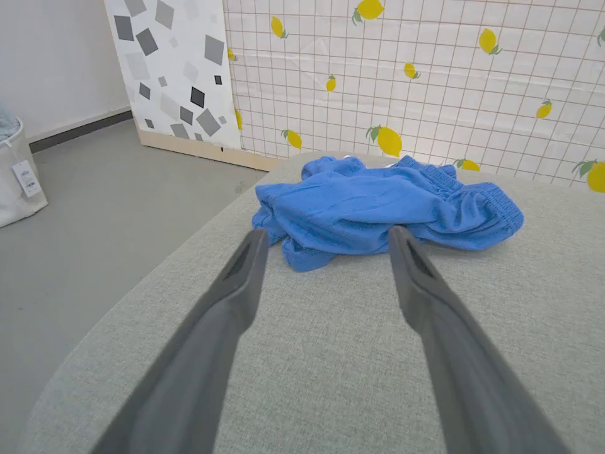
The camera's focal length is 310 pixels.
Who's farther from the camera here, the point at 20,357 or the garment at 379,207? The point at 20,357.
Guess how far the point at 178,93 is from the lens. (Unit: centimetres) 121.1 centimetres.
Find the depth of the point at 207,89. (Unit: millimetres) 1145 millimetres.
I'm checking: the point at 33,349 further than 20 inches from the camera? Yes.
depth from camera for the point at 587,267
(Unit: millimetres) 270 millimetres.
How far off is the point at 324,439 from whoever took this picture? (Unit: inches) 7.3 inches.
